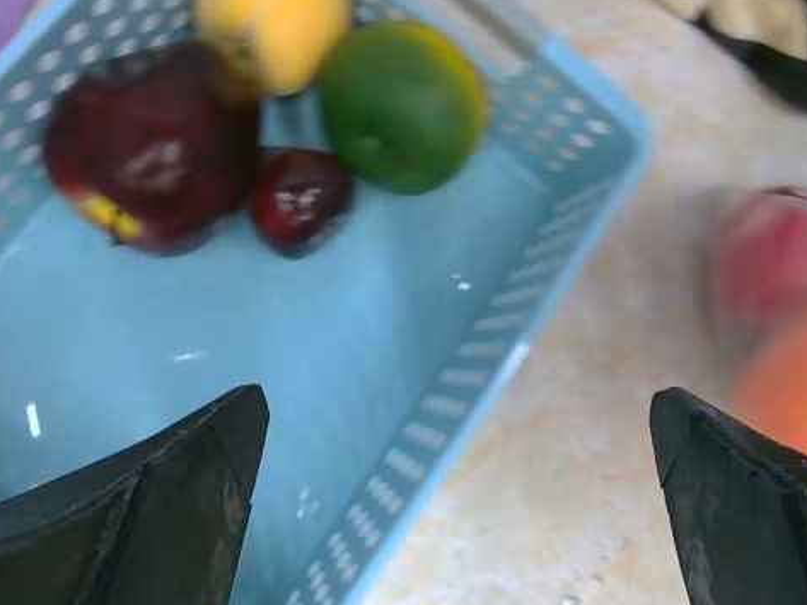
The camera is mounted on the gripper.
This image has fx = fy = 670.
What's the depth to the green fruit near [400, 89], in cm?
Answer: 27.6cm
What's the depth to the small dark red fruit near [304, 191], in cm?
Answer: 28.1cm
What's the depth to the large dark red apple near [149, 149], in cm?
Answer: 24.4cm
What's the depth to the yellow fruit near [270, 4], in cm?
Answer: 28.0cm
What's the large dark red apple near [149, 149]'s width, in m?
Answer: 0.074m
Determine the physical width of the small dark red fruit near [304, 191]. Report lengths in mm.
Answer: 39mm
